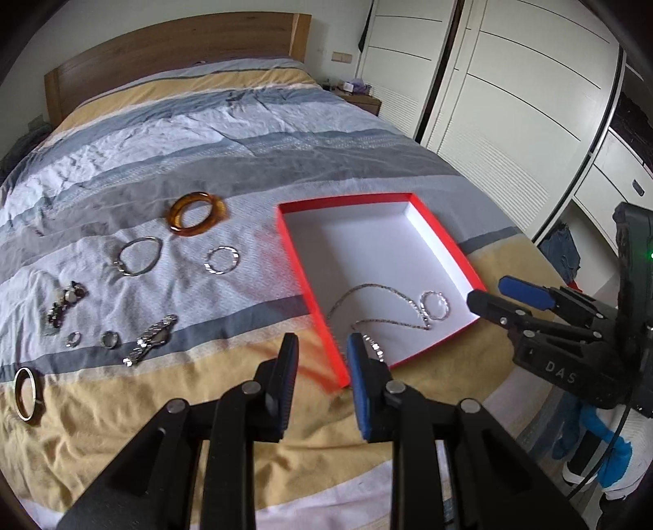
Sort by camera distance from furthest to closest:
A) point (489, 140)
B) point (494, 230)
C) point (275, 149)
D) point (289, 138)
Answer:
point (489, 140)
point (289, 138)
point (275, 149)
point (494, 230)

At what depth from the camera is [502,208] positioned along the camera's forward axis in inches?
37.98

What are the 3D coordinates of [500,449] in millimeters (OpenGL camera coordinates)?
(49, -48, -43)

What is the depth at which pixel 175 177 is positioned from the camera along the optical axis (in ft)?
1.184

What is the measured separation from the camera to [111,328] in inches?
7.47

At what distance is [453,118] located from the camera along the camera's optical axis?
1.034 metres

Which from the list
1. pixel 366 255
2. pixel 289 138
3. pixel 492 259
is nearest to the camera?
pixel 366 255

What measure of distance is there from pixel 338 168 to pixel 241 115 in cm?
42.3

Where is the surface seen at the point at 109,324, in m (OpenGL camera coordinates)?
(-0.228, -0.054, -0.192)

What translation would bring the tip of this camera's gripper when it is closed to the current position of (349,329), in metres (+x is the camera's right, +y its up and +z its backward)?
(0.026, -0.020, -0.111)

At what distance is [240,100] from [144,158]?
0.499 m

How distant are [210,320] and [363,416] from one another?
0.643 ft

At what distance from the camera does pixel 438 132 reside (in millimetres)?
1169

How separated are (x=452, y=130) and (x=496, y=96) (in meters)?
0.352

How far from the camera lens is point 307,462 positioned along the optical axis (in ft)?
0.520

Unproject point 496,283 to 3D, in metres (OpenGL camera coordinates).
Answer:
(0.260, -0.014, -0.309)

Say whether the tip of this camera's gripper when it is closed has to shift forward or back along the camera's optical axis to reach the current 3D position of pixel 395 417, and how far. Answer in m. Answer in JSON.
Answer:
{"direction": "back", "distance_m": 0.065}

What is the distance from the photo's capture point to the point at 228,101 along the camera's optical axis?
0.699 metres

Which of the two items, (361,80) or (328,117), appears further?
(361,80)

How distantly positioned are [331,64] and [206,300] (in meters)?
2.004

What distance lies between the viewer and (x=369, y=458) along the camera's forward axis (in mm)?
163

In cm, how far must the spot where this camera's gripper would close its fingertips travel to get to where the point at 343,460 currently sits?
12.1

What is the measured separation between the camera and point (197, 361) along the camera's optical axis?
0.196 metres

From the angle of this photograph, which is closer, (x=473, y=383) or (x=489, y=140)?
(x=473, y=383)

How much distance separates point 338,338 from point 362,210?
0.594 feet

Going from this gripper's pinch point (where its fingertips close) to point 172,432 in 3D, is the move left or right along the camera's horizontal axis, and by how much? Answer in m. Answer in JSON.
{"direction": "left", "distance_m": 0.042}

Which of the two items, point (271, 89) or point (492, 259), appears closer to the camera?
point (492, 259)
